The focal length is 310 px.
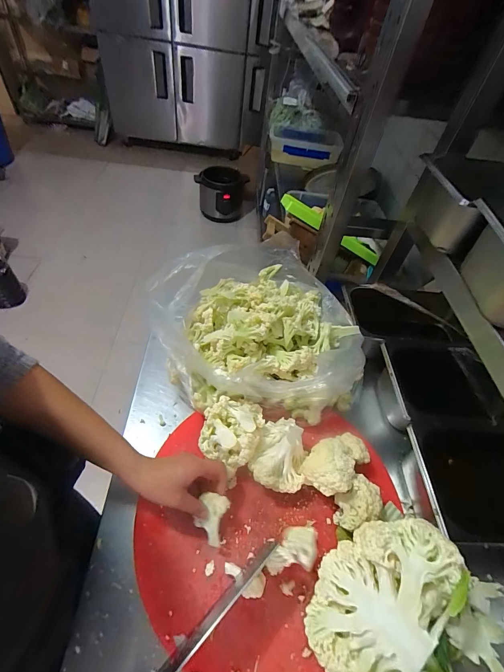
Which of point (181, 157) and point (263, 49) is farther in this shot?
point (181, 157)

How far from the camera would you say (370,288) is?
729 millimetres

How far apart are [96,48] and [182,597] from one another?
9.575 ft

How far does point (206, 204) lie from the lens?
2.069 meters

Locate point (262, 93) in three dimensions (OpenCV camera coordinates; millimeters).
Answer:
(67, -1587, 2050)

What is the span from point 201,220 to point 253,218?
1.399ft

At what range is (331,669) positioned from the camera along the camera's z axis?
0.347 metres

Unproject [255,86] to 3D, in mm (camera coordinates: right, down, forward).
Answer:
(20, -1646, 2065)

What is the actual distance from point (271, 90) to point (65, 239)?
184.5cm

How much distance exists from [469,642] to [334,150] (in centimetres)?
157.0

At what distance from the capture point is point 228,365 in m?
0.552

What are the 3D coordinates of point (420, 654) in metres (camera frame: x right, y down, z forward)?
(0.174, 0.329, 0.323)

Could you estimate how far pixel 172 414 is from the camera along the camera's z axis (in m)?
0.581

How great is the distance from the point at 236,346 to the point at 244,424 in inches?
6.01

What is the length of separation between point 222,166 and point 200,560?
2.282m

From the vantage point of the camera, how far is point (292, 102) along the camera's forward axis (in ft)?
4.997

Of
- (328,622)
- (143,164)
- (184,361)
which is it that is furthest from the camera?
(143,164)

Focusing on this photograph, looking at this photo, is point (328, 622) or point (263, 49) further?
point (263, 49)

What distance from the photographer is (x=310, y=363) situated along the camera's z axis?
1.895ft

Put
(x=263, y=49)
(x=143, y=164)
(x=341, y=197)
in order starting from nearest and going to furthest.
(x=341, y=197) < (x=263, y=49) < (x=143, y=164)

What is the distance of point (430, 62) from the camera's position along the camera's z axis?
0.504 meters

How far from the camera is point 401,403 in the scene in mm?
542

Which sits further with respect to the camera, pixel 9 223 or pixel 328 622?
pixel 9 223
